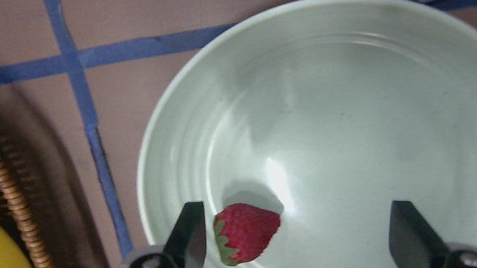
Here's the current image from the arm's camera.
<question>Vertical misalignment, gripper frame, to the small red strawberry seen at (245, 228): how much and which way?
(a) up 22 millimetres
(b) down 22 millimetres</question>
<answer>b</answer>
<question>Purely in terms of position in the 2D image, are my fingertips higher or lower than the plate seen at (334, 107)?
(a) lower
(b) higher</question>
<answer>a</answer>
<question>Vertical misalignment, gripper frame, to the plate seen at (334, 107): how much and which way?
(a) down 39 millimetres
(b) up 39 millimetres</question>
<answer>b</answer>
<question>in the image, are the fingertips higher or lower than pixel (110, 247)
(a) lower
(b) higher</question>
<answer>b</answer>
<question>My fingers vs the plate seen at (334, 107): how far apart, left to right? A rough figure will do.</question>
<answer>Right 19 millimetres</answer>
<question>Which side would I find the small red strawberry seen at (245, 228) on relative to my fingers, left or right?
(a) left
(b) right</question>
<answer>a</answer>
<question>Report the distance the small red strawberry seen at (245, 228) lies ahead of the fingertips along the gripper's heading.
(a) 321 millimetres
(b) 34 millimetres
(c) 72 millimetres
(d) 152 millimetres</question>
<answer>b</answer>
